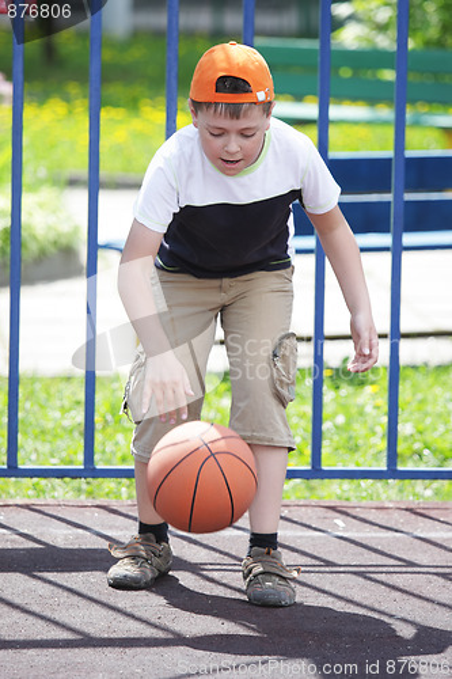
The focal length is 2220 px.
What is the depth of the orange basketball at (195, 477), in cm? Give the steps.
Opposite edges: (200, 420), (200, 534)
Physical size: about 30.3 cm
Apparent size = 534 - 420 = 114 px
Distance = focal length * physical size / apparent size = 2220 * 30.3 / 114 = 590.1 cm
